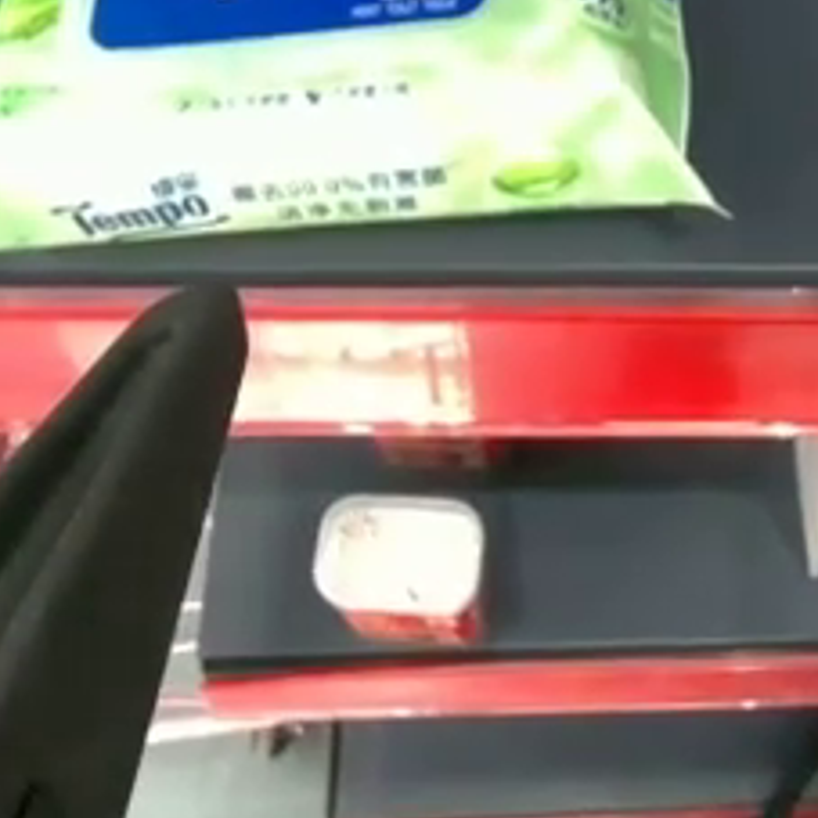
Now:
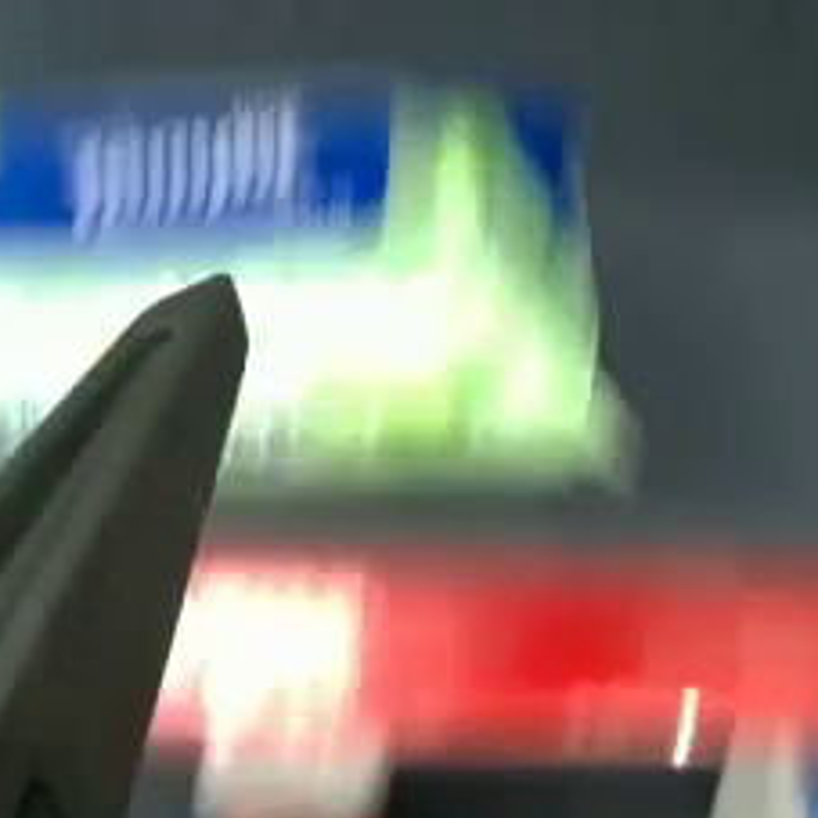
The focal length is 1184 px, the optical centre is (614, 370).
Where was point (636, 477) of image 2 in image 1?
[731, 201]
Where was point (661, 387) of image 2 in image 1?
[752, 113]
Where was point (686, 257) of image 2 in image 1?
out of view
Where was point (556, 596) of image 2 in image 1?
[653, 326]
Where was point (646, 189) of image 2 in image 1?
out of view
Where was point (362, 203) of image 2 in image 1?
out of view
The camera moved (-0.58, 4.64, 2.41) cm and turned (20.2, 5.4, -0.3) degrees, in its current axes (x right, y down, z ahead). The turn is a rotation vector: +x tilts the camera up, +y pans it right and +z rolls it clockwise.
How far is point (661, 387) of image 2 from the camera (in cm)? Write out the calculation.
Match in image 1: (752, 113)
Lens distortion: small
Without the rotation = (752, 113) rotated by (-20.2, -5.4, 0.3) degrees = (638, 536)
Disparity in y = 536 - 387 = 149 px
Pixels from centre = 536 - 370 = 166 px
Depth = (focal length · move down - pixels from centre · move ahead) / disparity = (1184 · 4.64 - 166 · 2.41) / 149 = (5493.76 - 400.06) / 149 = 5093.7 / 149 = 34.2 cm
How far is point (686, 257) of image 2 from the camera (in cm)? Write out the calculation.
Match in image 1: out of view, so can't triangulate
Depth ≈ 39.0 cm
